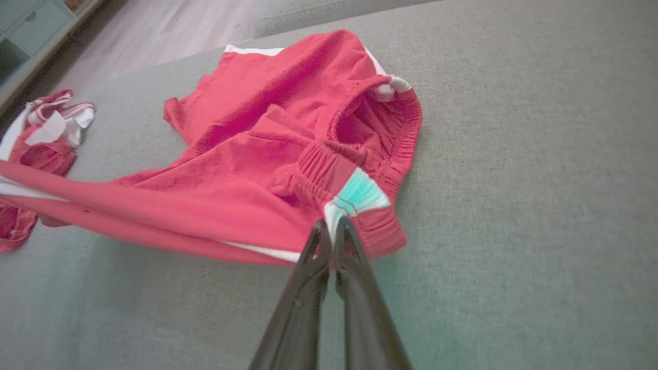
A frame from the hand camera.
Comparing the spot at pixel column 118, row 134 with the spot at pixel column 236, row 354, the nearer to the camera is the spot at pixel column 236, row 354.
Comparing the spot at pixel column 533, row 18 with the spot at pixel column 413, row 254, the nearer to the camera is the spot at pixel column 413, row 254.
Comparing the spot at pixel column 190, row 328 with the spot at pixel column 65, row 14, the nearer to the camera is the spot at pixel column 190, row 328.
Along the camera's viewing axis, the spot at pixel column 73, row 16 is 159cm out.
